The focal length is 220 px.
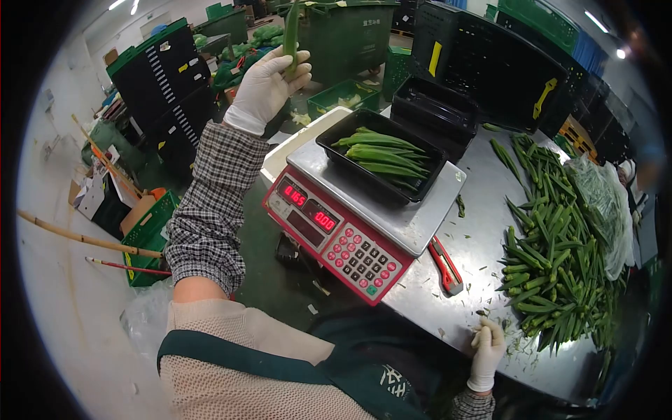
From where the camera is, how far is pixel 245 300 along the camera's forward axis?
111.7 centimetres

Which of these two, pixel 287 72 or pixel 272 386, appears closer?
pixel 272 386

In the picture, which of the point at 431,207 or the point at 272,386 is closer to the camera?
the point at 272,386

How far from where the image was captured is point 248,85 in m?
0.205

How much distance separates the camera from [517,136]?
0.636 m

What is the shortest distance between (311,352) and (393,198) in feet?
0.963

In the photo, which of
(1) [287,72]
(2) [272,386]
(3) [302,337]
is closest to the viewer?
(2) [272,386]

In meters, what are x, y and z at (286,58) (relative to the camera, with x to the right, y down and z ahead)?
(-0.073, -0.196, 0.216)

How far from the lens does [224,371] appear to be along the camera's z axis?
0.123 metres

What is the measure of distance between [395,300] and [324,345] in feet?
0.510

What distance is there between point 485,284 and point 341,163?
1.295 ft

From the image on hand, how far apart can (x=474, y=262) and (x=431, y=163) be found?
0.236m

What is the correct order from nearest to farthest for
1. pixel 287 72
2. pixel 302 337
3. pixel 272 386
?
pixel 272 386 < pixel 287 72 < pixel 302 337

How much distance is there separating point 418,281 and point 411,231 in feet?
0.416

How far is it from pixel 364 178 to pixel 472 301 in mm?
331

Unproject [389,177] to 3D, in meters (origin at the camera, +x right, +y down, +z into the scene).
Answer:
(0.075, -0.056, 0.348)

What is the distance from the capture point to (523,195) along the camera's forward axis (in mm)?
488

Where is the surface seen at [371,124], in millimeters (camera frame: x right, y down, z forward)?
(56, -177, 407)

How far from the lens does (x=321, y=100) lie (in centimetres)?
199.9

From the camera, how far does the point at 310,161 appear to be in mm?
382

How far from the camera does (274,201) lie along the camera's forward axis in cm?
41.5

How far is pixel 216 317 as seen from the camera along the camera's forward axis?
0.551ft
